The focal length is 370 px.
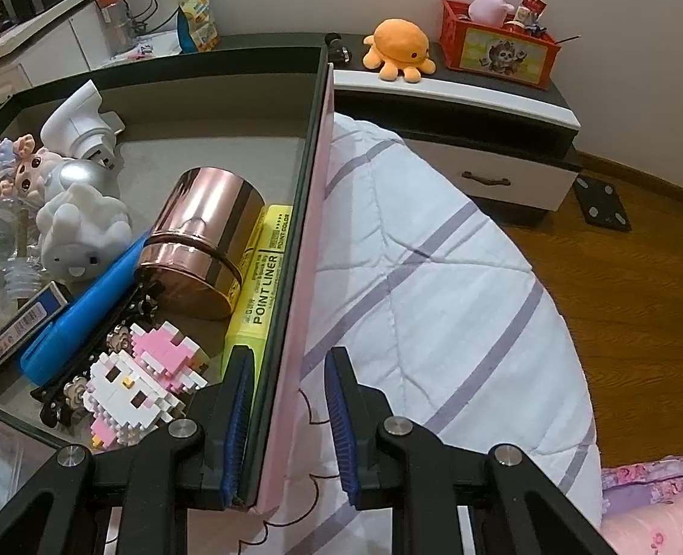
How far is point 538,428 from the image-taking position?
13.7cm

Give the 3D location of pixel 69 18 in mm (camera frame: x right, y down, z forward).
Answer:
(-766, -772, 667)

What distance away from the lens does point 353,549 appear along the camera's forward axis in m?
0.112

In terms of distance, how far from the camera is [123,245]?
155mm

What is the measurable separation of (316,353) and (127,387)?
3.07 inches

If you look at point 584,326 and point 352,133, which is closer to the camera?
point 352,133

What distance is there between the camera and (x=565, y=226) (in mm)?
1132

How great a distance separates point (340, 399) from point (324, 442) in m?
0.055

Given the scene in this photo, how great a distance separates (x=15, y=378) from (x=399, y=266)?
20.8cm

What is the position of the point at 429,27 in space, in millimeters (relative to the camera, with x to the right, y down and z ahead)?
(313, -781, 967)

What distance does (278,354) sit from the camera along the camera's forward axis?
9.9cm

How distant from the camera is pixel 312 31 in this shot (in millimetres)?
1010

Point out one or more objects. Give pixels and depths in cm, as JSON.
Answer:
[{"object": "rose-gold tin", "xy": [201, 239], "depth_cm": 13.4}, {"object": "pink-and-white brick cat", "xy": [138, 389], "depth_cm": 11.5}, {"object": "yellow highlighter", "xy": [262, 275], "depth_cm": 15.4}]

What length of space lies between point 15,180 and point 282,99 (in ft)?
0.604

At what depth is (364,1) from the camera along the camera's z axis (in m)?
0.910

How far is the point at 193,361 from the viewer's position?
0.133 m

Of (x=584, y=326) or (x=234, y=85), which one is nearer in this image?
(x=234, y=85)

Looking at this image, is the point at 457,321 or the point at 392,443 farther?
the point at 457,321
